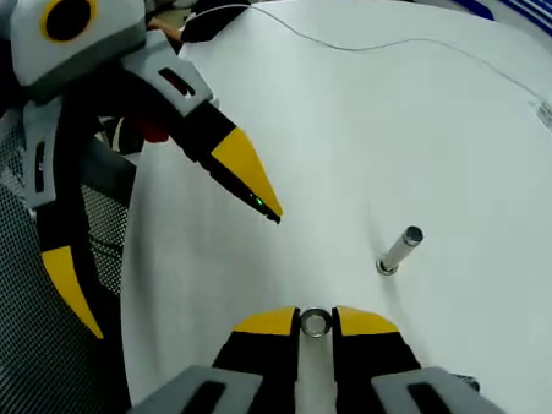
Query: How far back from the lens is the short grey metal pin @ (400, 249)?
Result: About 13.4 cm.
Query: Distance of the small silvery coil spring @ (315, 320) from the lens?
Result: About 12.2 cm.
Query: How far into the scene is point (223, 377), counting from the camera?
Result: About 5.7 cm.
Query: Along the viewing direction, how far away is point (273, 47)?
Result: About 35.3 cm.
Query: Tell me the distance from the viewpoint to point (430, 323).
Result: About 14.9 cm.
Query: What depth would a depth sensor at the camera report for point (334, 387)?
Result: About 13.9 cm.
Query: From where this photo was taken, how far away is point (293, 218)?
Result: About 20.5 cm.
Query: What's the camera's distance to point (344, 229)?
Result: About 19.5 cm.
